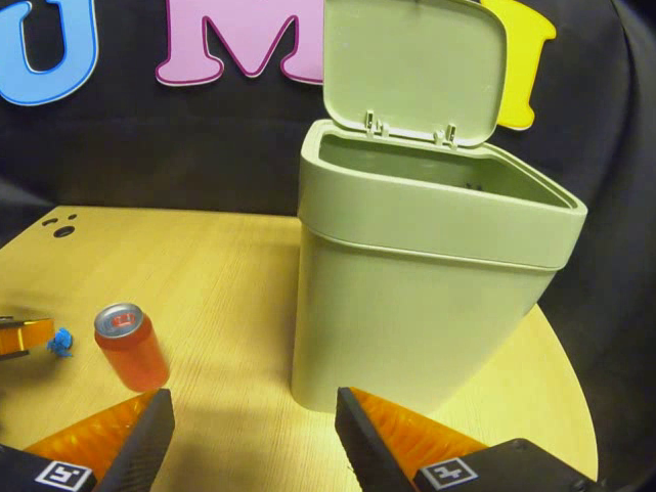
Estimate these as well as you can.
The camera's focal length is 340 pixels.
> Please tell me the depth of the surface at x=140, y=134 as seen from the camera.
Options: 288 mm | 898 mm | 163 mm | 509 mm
509 mm
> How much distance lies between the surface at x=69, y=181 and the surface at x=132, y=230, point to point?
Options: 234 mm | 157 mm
234 mm
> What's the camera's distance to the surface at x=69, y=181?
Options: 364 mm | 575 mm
575 mm
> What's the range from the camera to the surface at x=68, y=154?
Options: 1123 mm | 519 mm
519 mm
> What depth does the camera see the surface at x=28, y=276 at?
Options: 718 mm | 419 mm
419 mm
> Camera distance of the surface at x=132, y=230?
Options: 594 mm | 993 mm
594 mm
